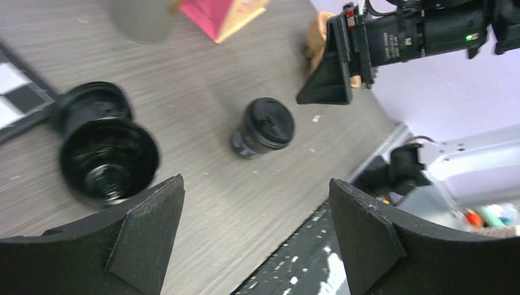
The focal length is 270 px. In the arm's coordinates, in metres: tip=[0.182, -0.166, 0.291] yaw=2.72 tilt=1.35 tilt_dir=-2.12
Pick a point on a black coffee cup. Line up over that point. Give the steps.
Black coffee cup: at (262, 135)
Going straight down, the gripper lands at: (161, 237)
Gap right in the picture ~ 0.104 m
Gap up in the picture ~ 0.138 m
Picture right, in the arm's axes = (cos(yaw), sin(yaw)) = (cos(2.72), sin(2.72)) = (-0.912, 0.409)
Picture up, in the arm's axes = (-sin(yaw), cos(yaw)) = (-0.409, -0.912)
Move = gap right * picture right + gap up * picture up = 0.104 * (-0.912, 0.409) + 0.138 * (-0.409, -0.912) = (-0.151, -0.083) m
Goal = tip + move = (0.182, -0.166) + (-0.151, -0.083) = (0.031, -0.249) m
Distance to move = sqrt((-0.151)**2 + (-0.083)**2) = 0.172 m
Lined up before the move (within 0.02 m)? 0.172 >= 0.02, so no
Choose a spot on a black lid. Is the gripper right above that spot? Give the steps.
Black lid: at (271, 117)
Going straight down, the gripper lands at: (161, 237)
Gap right in the picture ~ 0.119 m
Gap up in the picture ~ 0.174 m
Picture right, in the arm's axes = (cos(yaw), sin(yaw)) = (cos(2.72), sin(2.72)) = (-0.912, 0.409)
Picture up, in the arm's axes = (-sin(yaw), cos(yaw)) = (-0.409, -0.912)
Move = gap right * picture right + gap up * picture up = 0.119 * (-0.912, 0.409) + 0.174 * (-0.409, -0.912) = (-0.180, -0.110) m
Goal = tip + move = (0.182, -0.166) + (-0.180, -0.110) = (0.002, -0.276) m
Distance to move = sqrt((-0.180)**2 + (-0.110)**2) = 0.211 m
Lined up (within 0.02 m)? 0.211 >= 0.02, so no
